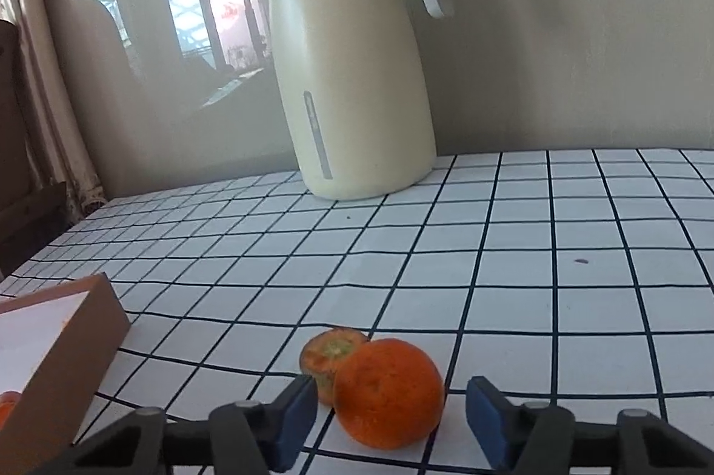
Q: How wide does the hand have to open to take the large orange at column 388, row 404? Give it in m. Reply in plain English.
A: Width-wise, the large orange at column 388, row 404 comes in at 0.037 meters.
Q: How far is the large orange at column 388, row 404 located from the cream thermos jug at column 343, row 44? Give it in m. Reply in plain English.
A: Measured in 3D, the distance from the large orange at column 388, row 404 to the cream thermos jug at column 343, row 44 is 0.301 meters.
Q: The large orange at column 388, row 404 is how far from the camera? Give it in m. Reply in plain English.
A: The camera is separated from the large orange at column 388, row 404 by 0.137 meters.
